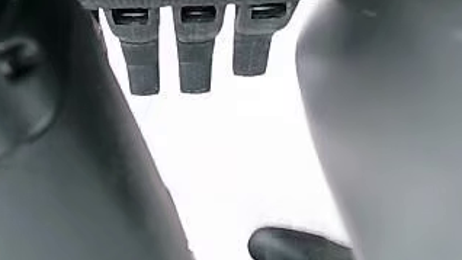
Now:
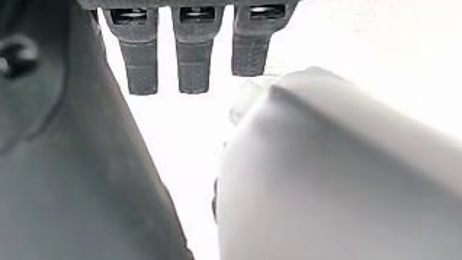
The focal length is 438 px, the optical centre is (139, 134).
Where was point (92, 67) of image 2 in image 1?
on the gripper
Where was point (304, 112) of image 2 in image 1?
out of view
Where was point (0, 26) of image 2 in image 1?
on the gripper
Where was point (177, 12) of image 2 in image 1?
on the gripper
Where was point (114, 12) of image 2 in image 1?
on the gripper
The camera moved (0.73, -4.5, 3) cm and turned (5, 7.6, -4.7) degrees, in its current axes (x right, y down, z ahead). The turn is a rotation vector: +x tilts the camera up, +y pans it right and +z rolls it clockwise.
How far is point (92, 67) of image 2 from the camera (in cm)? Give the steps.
In image 1: it moves with the camera, so can't triangulate
Depth by eye ≈ 5.7 cm
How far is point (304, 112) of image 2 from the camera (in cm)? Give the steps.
In image 1: out of view, so can't triangulate
Depth by eye ≈ 16.8 cm
